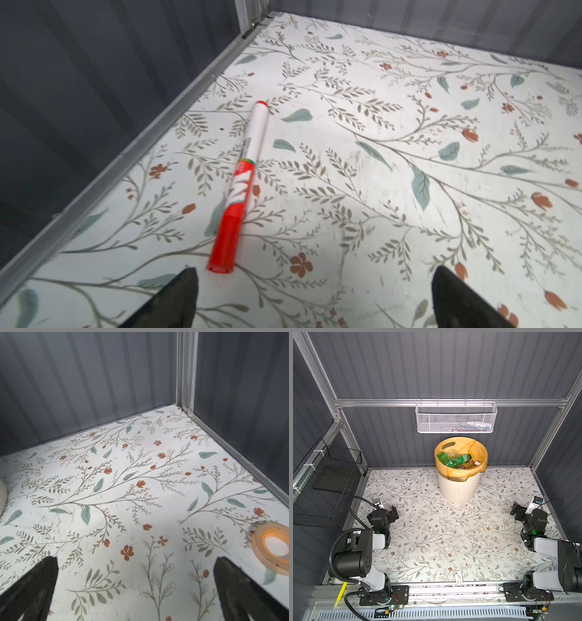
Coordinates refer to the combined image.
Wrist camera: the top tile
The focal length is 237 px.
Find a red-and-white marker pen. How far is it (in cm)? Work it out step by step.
Position in the image: (240, 187)
Edge pixels: (218, 273), (266, 104)
Apparent size = √((266 − 218)² + (273 − 104)²) = 176 px
Real size ≈ 14.1 cm
Distance from the camera = focal length × real size ÷ apparent size = 237 × 14.1 ÷ 176 = 19.0 cm
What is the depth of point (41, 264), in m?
0.15
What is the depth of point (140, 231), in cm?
16.6
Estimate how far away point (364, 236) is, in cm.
17.1
